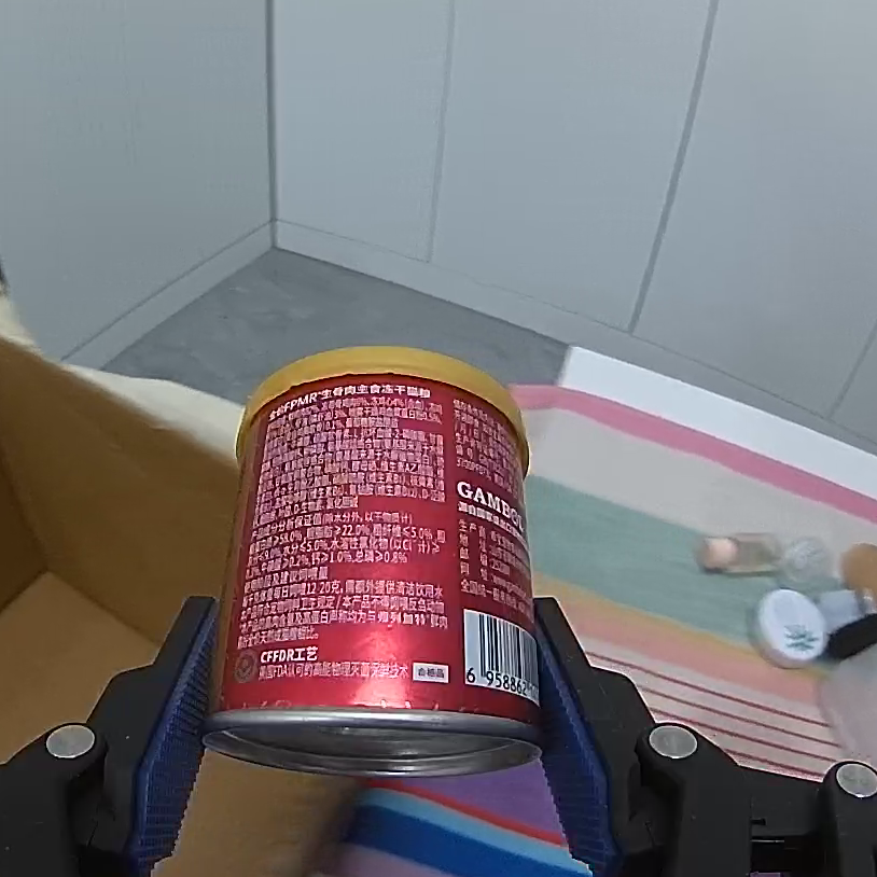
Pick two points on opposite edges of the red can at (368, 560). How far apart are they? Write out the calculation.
True size ≈ 4.8 cm
Edges: (229, 555), (530, 567)
Apparent size = √((530 − 229)² + (567 − 555)²) = 301 px
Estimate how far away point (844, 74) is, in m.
0.740
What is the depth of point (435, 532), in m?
0.095
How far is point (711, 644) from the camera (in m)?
0.373
